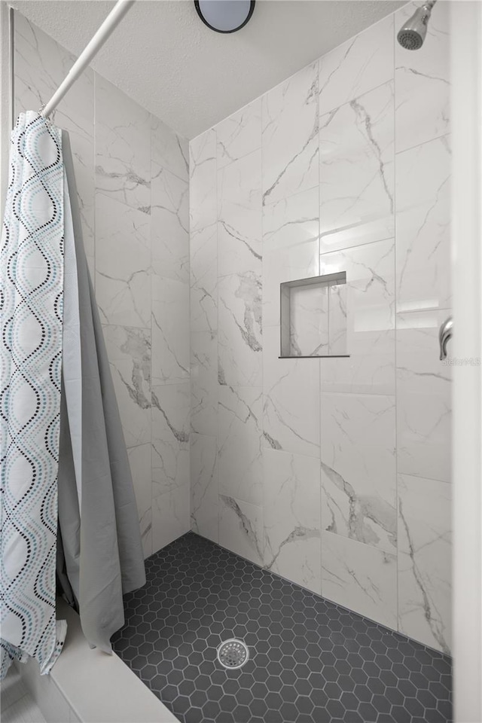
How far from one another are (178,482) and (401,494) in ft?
3.58

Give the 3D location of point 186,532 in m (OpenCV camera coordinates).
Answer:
(-0.29, 0.92, 1.83)

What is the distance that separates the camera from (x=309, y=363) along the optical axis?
137cm

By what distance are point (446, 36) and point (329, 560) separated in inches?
73.1

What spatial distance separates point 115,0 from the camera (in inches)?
46.6

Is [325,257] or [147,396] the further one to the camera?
[147,396]

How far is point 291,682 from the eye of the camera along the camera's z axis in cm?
100

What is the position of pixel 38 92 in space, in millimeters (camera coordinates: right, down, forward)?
(-739, -984, 1237)

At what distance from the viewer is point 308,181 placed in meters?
1.37

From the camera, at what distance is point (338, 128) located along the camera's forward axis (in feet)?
4.24

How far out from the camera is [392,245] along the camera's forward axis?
3.84 ft

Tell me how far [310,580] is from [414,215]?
56.4 inches

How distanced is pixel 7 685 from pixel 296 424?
1.25 metres

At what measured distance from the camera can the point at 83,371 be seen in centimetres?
108

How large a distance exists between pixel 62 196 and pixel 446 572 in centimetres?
170

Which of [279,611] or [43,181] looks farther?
[279,611]

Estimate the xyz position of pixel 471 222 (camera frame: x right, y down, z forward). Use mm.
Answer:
(246, -148, 361)

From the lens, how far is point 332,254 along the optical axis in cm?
131

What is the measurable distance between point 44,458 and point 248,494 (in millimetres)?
917

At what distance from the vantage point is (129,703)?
34.8 inches

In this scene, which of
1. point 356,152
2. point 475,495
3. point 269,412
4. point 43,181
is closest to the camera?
point 475,495

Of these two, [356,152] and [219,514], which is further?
[219,514]

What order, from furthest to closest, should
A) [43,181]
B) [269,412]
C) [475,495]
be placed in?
[269,412], [43,181], [475,495]
